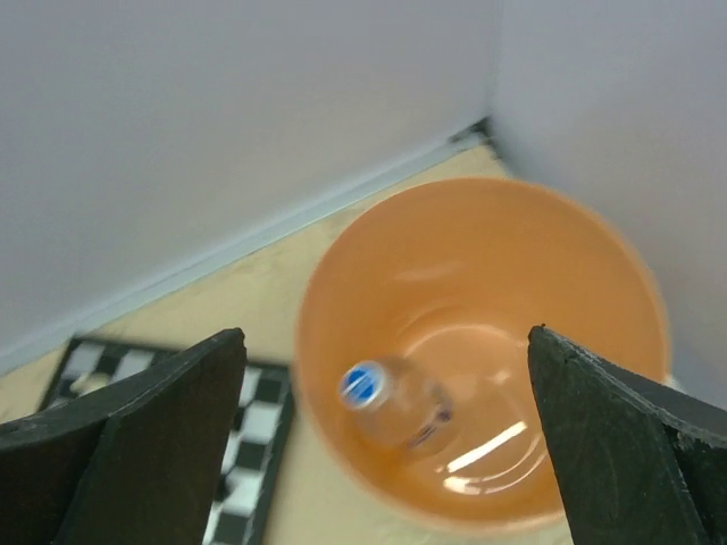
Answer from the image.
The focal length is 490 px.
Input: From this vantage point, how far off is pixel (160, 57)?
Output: The estimated depth of pixel (160, 57) from the camera is 17.5 in.
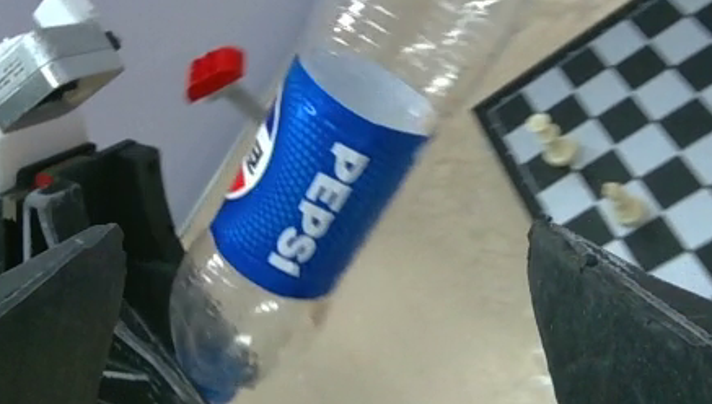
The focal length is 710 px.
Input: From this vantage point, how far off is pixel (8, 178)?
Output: The estimated depth of pixel (8, 178) from the camera is 10.8 in.
